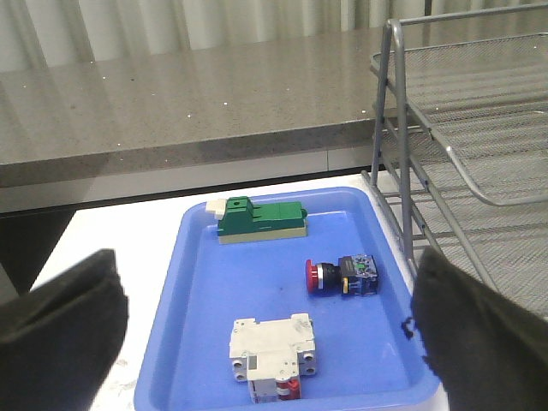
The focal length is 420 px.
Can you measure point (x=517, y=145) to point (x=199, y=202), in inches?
17in
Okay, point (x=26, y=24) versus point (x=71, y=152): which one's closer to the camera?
point (x=71, y=152)
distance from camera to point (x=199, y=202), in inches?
26in
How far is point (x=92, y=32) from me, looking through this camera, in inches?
43in
